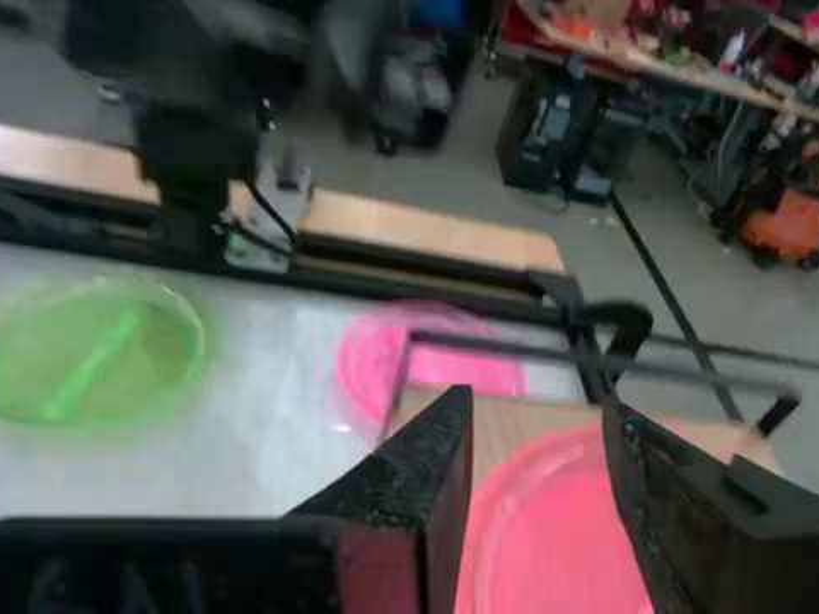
Query: vertical offset of the pink plate seen at (551, 522) from the tool axis in the gripper's frame?
Result: Moving 3.8 inches down aligns it.
Query: How far to go forward till I'm level with the pink plate seen at (551, 522)?
Result: About 3.0 inches.
